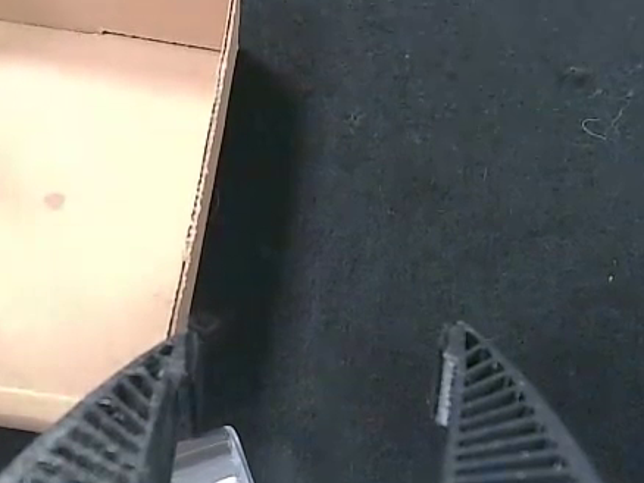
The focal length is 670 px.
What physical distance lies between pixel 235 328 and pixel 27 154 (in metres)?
0.097

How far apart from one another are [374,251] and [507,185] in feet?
0.179

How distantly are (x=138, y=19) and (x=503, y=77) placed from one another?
0.136 metres

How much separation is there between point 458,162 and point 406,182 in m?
0.021

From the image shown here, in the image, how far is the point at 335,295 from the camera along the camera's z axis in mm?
221

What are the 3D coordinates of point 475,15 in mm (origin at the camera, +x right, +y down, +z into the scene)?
(59, -88, 270)

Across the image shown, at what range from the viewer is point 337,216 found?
0.232 metres

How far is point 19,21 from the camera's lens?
0.811 feet

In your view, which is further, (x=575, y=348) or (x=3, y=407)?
(x=575, y=348)

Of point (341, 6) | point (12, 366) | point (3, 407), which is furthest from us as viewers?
point (341, 6)

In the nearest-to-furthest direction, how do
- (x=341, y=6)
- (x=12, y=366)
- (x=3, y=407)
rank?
(x=3, y=407) → (x=12, y=366) → (x=341, y=6)

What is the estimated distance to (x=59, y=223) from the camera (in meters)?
0.220

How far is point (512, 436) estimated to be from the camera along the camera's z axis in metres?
0.107

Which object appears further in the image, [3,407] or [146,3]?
[146,3]

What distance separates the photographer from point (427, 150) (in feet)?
0.805

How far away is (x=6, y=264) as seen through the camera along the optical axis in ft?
0.698

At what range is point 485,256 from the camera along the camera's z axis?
0.232m

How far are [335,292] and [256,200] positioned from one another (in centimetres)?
4.3

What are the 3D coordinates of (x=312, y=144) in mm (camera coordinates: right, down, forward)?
(-4, -35, 242)

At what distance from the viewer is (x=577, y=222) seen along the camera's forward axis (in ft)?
0.787

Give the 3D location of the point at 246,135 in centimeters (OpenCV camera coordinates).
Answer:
(-2.7, -3.8, 24.1)

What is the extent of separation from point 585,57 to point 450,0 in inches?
2.19
